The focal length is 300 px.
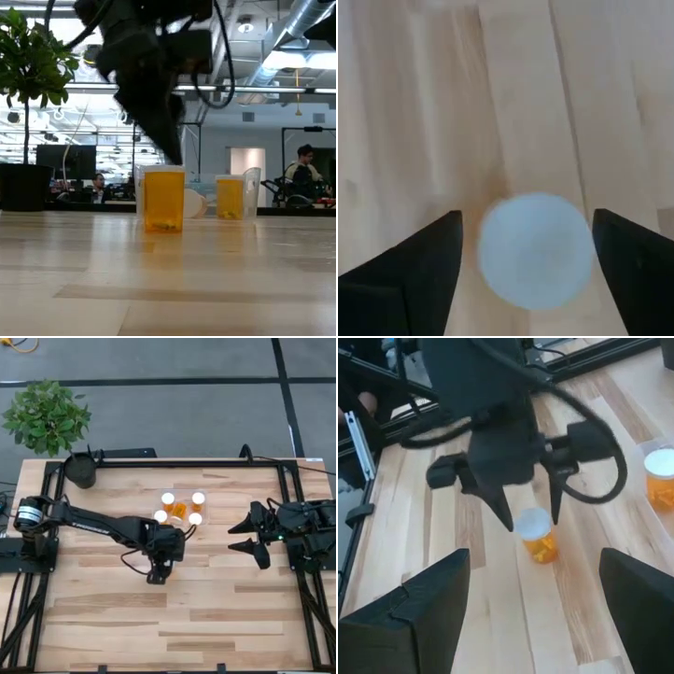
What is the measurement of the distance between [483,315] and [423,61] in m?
0.159

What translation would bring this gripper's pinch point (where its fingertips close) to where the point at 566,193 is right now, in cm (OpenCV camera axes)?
(2.8, -0.4, 7.5)

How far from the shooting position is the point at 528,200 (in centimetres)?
11.9

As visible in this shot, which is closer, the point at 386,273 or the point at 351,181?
the point at 386,273

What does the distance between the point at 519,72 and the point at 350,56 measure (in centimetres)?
10.6

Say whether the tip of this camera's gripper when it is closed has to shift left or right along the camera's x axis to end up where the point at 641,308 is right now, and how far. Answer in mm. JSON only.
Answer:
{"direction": "right", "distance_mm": 26}

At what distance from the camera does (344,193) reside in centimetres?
18.2

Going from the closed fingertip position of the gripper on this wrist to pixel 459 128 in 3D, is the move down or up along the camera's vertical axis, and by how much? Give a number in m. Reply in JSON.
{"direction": "up", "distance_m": 0.044}

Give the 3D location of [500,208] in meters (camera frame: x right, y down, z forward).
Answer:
(-0.002, 0.016, 0.118)

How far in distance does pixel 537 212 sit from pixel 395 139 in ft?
0.358

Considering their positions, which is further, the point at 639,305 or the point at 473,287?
the point at 473,287

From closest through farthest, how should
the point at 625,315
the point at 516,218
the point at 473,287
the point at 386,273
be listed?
the point at 386,273 → the point at 625,315 → the point at 516,218 → the point at 473,287

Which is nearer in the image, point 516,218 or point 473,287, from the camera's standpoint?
point 516,218

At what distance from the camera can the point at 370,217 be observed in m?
0.181

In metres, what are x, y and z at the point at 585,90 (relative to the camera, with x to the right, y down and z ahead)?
(0.049, -0.048, 0.188)

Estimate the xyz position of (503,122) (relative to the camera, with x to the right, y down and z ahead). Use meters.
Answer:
(-0.001, -0.028, 0.186)

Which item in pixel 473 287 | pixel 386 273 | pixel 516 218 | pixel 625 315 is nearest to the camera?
pixel 386 273

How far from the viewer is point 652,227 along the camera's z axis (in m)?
0.184

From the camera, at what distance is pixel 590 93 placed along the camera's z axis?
0.188 m

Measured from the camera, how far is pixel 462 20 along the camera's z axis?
18.9 centimetres

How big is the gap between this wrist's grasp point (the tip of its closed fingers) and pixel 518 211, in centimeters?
1.0

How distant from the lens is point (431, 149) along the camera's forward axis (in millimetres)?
184

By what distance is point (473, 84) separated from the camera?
187mm

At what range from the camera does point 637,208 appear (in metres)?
0.184

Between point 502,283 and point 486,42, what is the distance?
143 mm

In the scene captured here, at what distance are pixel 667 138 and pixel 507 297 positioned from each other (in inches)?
5.50

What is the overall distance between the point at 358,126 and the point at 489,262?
0.124m
